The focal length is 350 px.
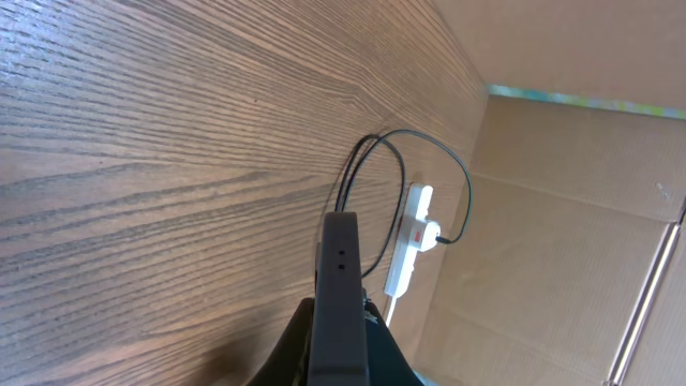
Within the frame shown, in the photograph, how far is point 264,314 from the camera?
1.141 feet

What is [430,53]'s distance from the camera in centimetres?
51.9

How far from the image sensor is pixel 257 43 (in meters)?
0.254

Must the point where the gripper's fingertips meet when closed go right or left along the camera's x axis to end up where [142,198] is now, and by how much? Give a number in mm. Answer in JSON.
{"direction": "left", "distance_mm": 123}

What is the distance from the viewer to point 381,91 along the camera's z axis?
0.426 metres

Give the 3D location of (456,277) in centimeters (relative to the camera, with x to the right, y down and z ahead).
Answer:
(30.6, 22.8, 94.9)

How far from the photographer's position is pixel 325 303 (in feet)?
0.269

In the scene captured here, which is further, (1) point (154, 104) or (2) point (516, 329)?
(2) point (516, 329)

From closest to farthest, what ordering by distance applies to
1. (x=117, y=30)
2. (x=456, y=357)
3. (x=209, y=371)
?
(x=117, y=30) < (x=209, y=371) < (x=456, y=357)

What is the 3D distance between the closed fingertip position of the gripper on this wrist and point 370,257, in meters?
0.449

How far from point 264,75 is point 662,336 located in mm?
955

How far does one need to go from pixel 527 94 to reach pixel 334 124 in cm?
68.2

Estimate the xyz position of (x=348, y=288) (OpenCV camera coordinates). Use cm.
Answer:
(0.1, 2.4, 8.7)

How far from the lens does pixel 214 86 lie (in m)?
0.234

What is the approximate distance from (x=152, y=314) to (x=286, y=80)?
203mm

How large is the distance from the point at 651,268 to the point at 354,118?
2.538 feet

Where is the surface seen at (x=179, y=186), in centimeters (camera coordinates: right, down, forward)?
(-11.0, -0.5, 23.2)

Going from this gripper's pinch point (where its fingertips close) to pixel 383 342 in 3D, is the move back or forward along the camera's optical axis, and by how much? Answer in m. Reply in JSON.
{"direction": "back", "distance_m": 0.027}

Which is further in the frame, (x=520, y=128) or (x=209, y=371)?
(x=520, y=128)

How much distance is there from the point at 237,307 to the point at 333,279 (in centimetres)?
25.4

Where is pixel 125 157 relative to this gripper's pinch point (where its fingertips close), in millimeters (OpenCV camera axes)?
(-124, -55, 103)

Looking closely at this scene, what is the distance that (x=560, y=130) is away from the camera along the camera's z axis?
0.820m

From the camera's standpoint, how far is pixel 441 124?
64.9 cm

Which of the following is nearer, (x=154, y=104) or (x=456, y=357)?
(x=154, y=104)

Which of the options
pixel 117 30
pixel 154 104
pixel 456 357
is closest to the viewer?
pixel 117 30

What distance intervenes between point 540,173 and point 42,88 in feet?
3.021

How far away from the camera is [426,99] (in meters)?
0.556
